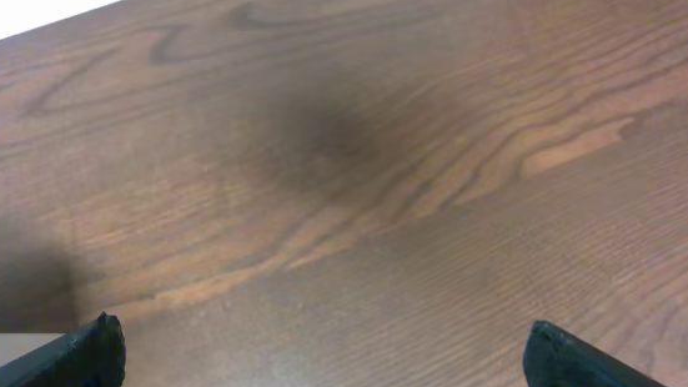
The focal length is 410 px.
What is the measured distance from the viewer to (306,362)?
31.1 centimetres

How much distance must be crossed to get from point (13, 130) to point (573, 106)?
54.3 centimetres

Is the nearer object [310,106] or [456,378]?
[456,378]

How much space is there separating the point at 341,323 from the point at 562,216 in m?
0.209

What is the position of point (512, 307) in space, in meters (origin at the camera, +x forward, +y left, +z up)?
(0.326, -0.134, -0.091)

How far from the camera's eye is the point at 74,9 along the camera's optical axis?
424mm

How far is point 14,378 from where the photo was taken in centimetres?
6.4

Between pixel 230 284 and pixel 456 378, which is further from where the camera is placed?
pixel 230 284

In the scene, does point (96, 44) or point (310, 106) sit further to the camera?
point (96, 44)

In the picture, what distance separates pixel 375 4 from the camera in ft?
1.423

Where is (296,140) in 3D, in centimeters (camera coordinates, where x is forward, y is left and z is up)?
(37.8, 4.5, 4.9)

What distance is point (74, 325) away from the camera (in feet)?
1.050

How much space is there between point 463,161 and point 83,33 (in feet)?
1.369

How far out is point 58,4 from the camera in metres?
0.413

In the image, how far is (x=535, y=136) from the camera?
38.0 cm

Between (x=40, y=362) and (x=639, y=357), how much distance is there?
384 mm

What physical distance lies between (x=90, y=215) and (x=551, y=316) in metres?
0.401

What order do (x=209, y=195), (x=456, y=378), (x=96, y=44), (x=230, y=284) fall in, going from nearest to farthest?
1. (x=456, y=378)
2. (x=230, y=284)
3. (x=209, y=195)
4. (x=96, y=44)

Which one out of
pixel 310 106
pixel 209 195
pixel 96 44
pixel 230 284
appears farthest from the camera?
pixel 96 44

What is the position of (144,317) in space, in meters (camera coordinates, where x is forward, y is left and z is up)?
(0.322, 0.165, -0.102)

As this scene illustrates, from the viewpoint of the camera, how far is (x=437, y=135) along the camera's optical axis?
380 millimetres

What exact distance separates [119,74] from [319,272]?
0.951 feet

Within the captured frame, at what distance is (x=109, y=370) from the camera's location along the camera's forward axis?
0.086 metres
